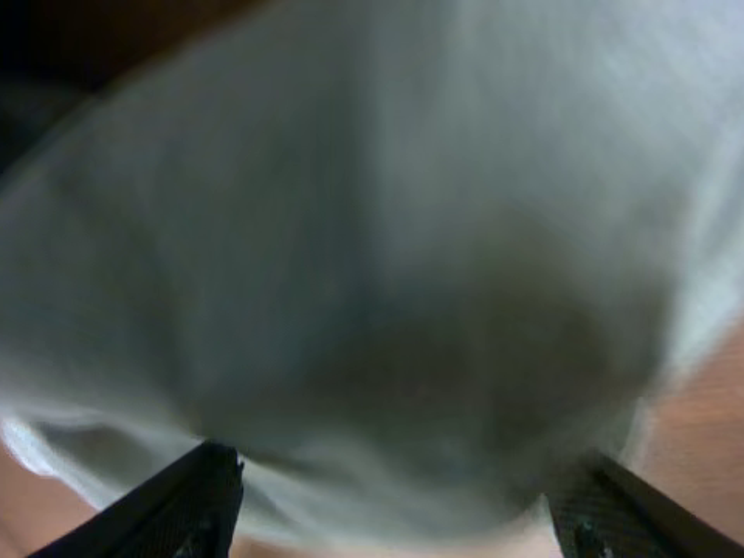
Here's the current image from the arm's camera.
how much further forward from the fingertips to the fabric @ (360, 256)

About 5.3 centimetres.

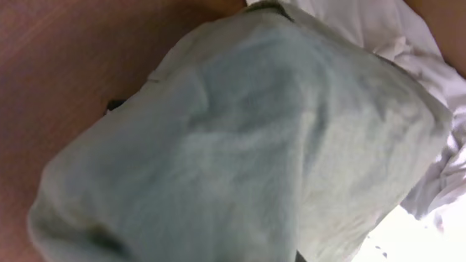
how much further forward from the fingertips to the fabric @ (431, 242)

About 19.7 centimetres.

